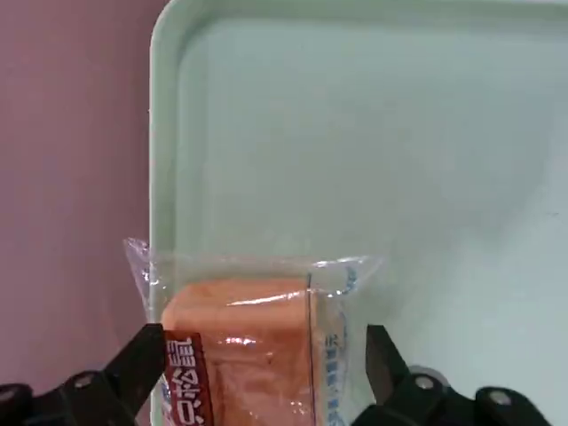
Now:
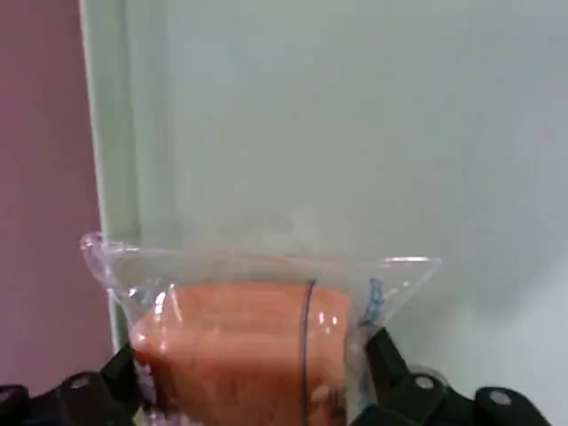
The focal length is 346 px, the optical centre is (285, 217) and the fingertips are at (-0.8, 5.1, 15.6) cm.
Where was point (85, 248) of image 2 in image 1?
[128, 247]
